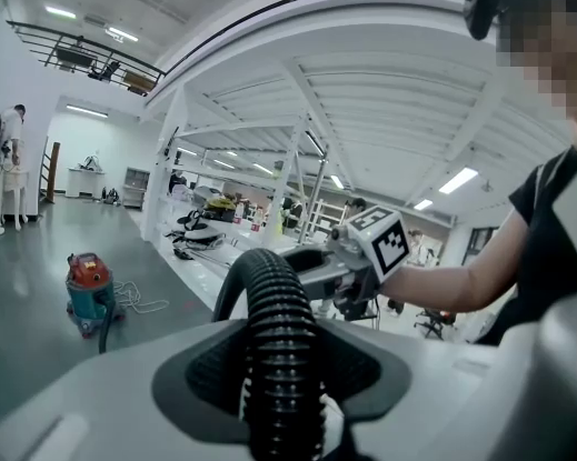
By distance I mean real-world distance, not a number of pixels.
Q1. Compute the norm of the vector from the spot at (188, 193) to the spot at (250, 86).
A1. Just about 1.88m.

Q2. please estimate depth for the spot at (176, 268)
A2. The depth is 1.98m.

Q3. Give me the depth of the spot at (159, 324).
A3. It's about 0.95m away.

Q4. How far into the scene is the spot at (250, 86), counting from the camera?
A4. Roughly 2.07m.

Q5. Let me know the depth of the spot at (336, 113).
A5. It's roughly 2.32m from the lens.

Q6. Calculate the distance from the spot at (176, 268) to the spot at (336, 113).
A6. Looks like 3.29m.

